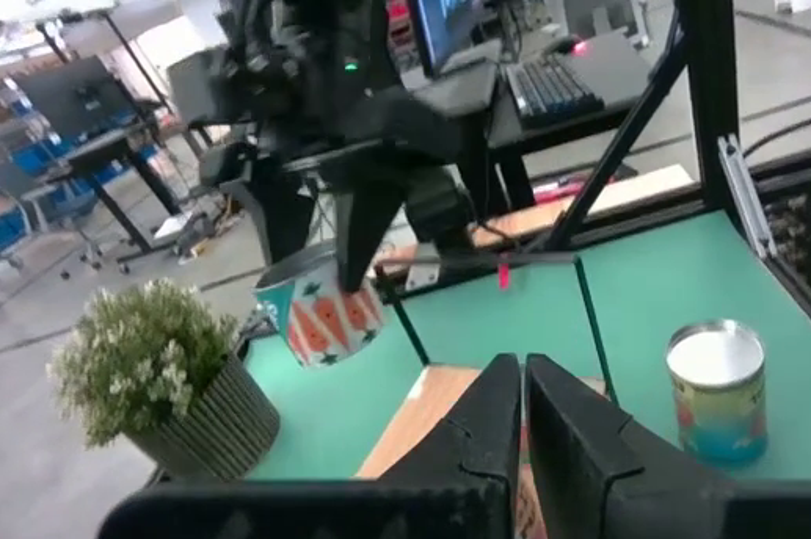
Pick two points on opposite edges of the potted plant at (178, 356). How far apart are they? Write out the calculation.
Actual size ≈ 16.5 cm
Edge pixels: (144, 451), (200, 298)
Size in pixels = √((200 - 144)² + (451 - 298)²) = 163 px
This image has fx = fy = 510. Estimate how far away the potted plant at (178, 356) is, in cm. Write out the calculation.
Depth = focal length · actual size / size in pixels = 510 · 16.5 / 163 = 51.6 cm
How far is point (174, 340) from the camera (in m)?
0.509
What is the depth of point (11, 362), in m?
3.448
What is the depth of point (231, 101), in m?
0.249
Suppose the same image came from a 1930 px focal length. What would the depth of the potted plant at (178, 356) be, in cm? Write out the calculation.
Depth = focal length · actual size / size in pixels = 1930 · 16.5 / 163 = 195.4 cm
